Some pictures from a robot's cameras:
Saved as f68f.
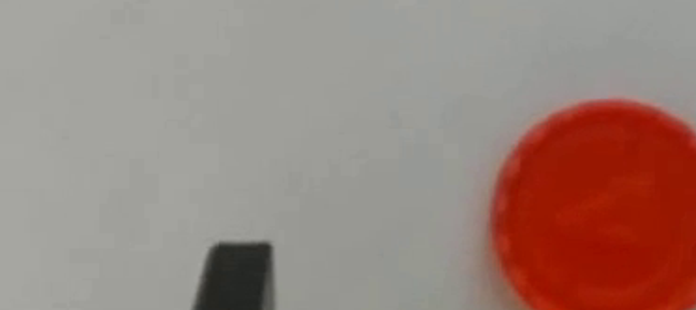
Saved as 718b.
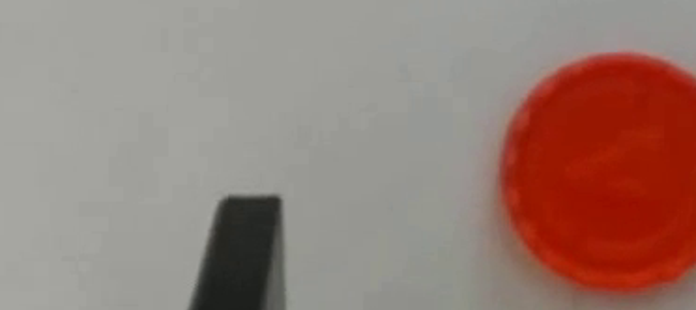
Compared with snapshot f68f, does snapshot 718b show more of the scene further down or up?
Down
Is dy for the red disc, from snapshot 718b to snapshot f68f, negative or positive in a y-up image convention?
Negative
